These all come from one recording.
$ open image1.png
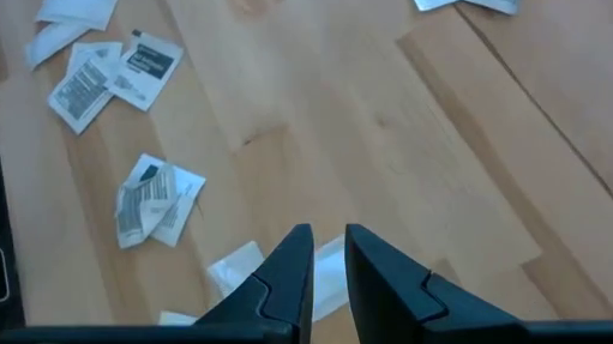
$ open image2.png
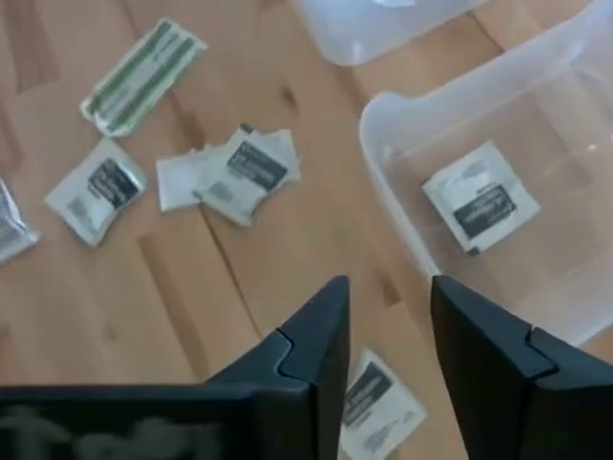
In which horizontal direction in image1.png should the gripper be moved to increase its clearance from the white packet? right
